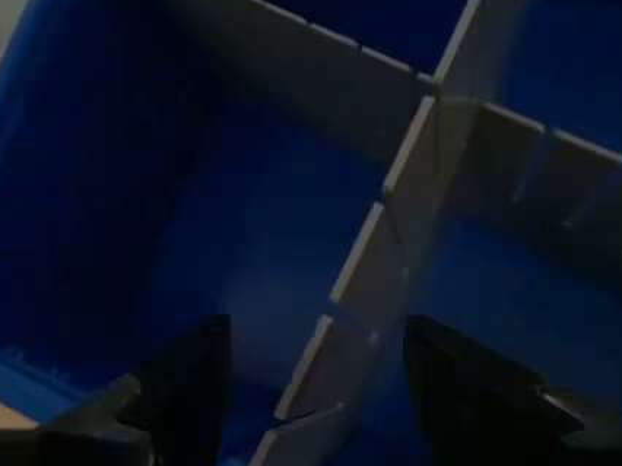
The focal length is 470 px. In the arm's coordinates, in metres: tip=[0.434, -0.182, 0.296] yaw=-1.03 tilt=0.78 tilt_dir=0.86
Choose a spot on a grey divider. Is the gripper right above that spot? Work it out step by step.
Grey divider: pixel (348, 89)
Spot straight below the gripper: (393, 401)
Offset right in the image ~ -0.002 m
Offset up in the image ~ 0.169 m
Image right, in the arm's axes = (cos(yaw), sin(yaw)) = (cos(-1.03), sin(-1.03)) = (0.515, -0.857)
Image up, in the arm's axes = (-sin(yaw), cos(yaw)) = (0.857, 0.515)
Move = offset right * image right + offset up * image up = -0.002 * (0.515, -0.857) + 0.169 * (0.857, 0.515) = (0.144, 0.089) m
New position = tip + move = (0.434, -0.182) + (0.144, 0.089) = (0.578, -0.093) m
Length of the move = sqrt(0.144**2 + 0.089**2) = 0.169 m
Lined up (within 0.02 m)? 0.169 >= 0.02, so no
